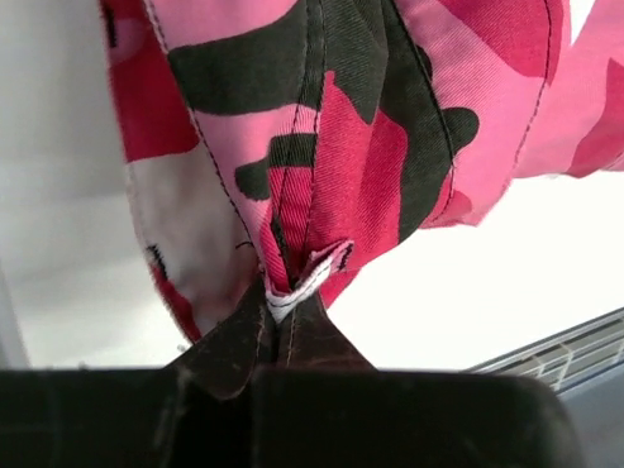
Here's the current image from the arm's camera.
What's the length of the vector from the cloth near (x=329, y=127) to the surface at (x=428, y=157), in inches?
1.6 inches

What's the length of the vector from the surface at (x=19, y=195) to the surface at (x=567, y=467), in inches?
7.5 inches

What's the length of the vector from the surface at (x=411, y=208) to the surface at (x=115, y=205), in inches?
4.5 inches

